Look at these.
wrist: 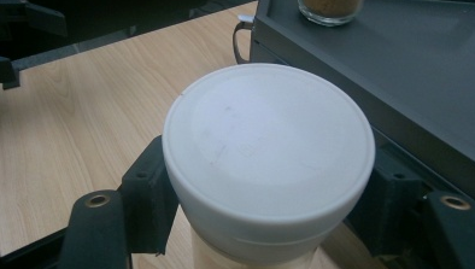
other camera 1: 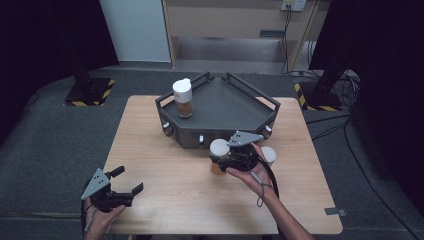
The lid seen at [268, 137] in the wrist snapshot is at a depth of 7 centimetres.
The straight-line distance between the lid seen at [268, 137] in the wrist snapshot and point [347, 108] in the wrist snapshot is 3 centimetres.
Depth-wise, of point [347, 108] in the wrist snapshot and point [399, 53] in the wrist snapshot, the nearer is point [347, 108] in the wrist snapshot.
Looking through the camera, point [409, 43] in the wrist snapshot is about 26 centimetres away.
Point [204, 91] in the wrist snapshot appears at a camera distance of 8 centimetres.
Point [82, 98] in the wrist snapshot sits 39 centimetres from the camera.
